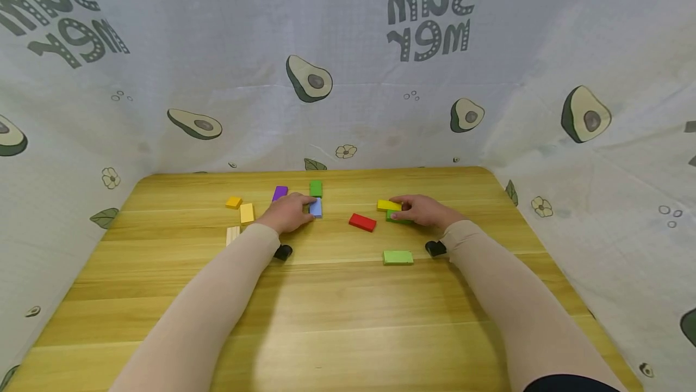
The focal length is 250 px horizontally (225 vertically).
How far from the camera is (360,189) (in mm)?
671

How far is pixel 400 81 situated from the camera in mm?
529

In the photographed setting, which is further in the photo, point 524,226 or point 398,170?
point 398,170

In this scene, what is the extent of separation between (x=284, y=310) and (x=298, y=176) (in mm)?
372

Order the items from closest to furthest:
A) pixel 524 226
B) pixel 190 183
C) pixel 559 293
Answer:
pixel 559 293
pixel 524 226
pixel 190 183

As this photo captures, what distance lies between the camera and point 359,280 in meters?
0.518

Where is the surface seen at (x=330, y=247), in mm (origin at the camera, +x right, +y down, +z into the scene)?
(-16, 128, 565)

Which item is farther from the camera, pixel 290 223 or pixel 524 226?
pixel 524 226

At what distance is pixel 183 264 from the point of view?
52.6 centimetres

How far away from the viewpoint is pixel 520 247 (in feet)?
1.861

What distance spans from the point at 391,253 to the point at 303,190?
11.25 inches

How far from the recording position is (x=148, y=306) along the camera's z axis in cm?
46.2

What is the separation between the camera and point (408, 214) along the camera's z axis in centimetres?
57.2

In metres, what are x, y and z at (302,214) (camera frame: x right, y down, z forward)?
(-0.076, 0.046, 0.545)

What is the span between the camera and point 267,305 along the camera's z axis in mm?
482

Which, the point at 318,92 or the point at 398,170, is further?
the point at 398,170

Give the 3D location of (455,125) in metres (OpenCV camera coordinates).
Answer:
(0.289, -0.191, 0.621)

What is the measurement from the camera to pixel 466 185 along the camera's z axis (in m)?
0.696

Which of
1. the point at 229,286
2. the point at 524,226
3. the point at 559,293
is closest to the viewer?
the point at 229,286

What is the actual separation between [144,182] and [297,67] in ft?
1.738

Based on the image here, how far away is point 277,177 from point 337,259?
30.3 centimetres

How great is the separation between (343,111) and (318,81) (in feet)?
0.310

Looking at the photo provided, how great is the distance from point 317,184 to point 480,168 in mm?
473
